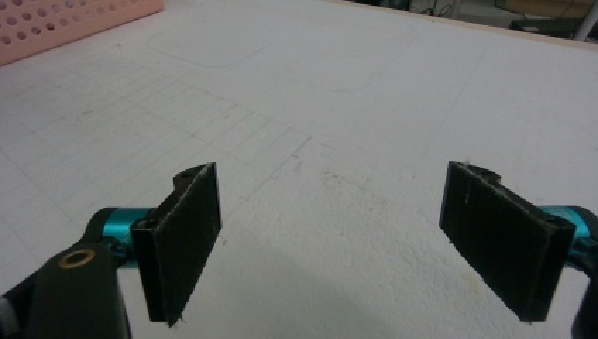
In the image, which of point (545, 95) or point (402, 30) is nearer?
point (545, 95)

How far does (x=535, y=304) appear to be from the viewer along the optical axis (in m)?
0.067

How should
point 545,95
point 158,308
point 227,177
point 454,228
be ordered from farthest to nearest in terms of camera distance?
point 545,95
point 227,177
point 454,228
point 158,308

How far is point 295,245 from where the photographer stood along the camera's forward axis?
16.5 cm

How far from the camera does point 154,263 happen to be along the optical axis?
6.4cm

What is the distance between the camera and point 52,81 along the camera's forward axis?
310 mm

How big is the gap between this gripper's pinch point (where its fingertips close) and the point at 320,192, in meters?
0.078

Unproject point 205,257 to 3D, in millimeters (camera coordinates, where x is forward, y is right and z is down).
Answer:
(88, -27, 26)

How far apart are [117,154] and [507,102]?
30.6 centimetres

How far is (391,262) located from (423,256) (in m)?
0.017

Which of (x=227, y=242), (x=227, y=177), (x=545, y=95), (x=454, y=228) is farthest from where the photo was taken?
(x=545, y=95)

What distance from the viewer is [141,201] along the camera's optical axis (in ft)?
0.628

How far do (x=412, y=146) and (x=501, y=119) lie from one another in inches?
3.12

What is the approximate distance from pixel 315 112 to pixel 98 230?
0.645 feet

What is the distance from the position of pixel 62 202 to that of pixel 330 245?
0.563 ft

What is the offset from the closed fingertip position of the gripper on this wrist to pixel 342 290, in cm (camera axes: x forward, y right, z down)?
(3.4, 1.2, 5.1)

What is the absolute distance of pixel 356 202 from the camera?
0.601 ft

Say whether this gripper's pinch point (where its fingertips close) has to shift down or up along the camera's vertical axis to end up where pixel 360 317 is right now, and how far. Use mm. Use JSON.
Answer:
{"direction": "down", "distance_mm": 60}

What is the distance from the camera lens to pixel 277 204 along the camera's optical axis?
185 millimetres

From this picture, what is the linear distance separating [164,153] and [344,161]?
130 millimetres

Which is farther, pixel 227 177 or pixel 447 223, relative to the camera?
pixel 227 177

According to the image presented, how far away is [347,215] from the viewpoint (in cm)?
17.7

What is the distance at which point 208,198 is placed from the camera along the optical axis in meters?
0.093

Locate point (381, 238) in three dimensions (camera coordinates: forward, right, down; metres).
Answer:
(0.166, 0.045, 0.037)

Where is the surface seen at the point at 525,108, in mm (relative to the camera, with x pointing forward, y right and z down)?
(241, 180, -48)

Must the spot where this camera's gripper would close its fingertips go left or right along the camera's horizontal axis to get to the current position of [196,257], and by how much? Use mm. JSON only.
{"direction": "left", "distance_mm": 36}

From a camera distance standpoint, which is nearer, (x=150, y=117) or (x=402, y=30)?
(x=150, y=117)
